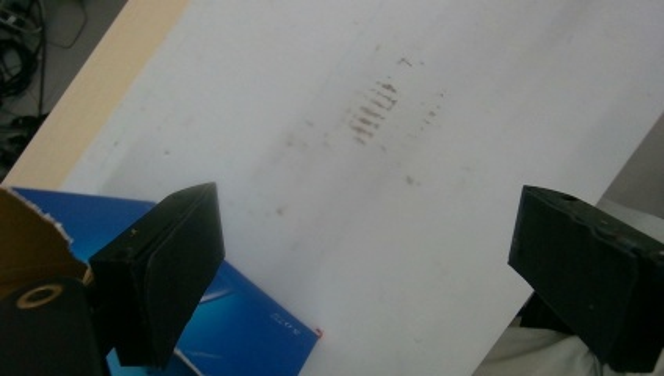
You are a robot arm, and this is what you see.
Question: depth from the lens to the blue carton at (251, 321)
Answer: Its depth is about 30.3 cm.

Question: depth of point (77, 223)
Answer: Its depth is about 25.2 cm.

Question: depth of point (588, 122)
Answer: Its depth is about 34.0 cm.

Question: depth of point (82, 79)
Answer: Its depth is about 42.6 cm.

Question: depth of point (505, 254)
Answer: Its depth is about 34.1 cm.

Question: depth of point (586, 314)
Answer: Its depth is about 7.0 cm.

